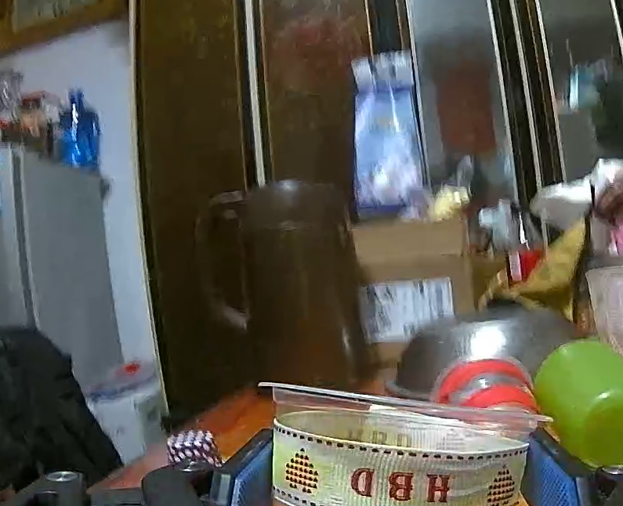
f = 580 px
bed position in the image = no bed visible
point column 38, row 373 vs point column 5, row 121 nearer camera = point column 38, row 373
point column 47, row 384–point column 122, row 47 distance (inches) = 51
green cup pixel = column 595, row 402
